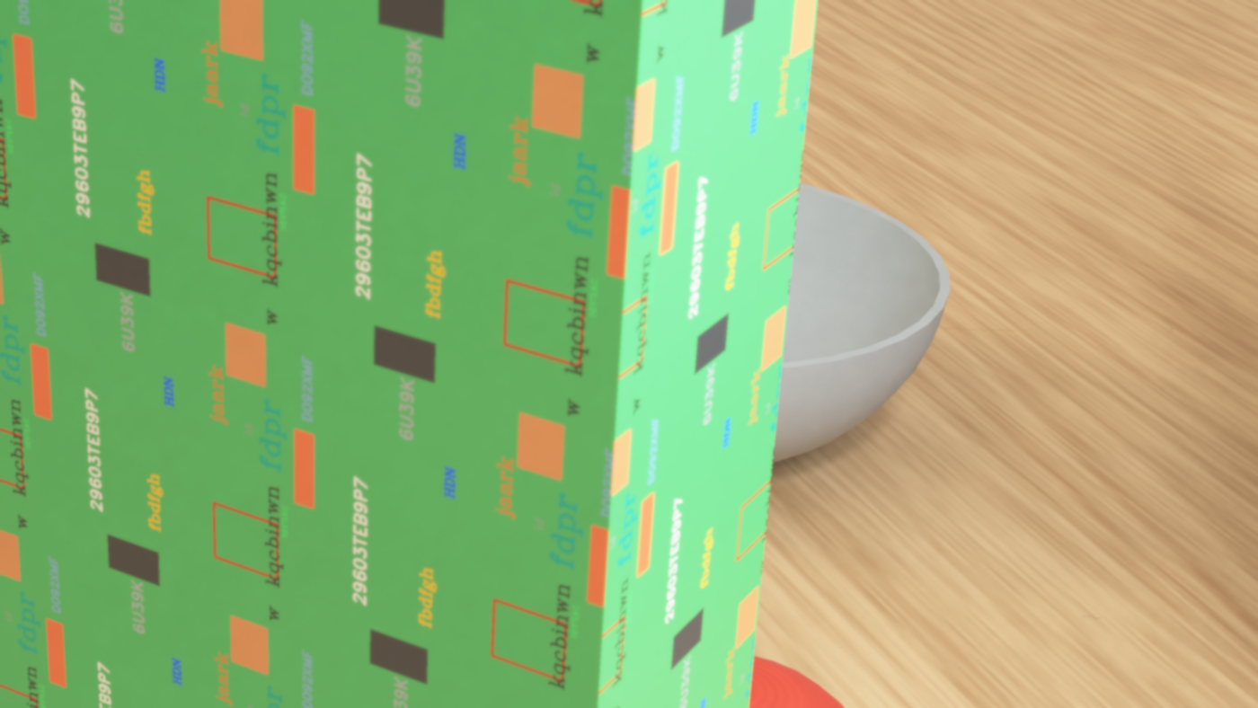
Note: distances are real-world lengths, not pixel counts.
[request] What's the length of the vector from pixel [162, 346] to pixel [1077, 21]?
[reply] 85.4 cm.
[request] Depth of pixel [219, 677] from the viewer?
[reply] 37.0 cm.
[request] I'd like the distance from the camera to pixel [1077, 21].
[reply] 113.6 cm.
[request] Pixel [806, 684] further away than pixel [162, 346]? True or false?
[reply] True.
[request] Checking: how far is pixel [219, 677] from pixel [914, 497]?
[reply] 34.8 cm.
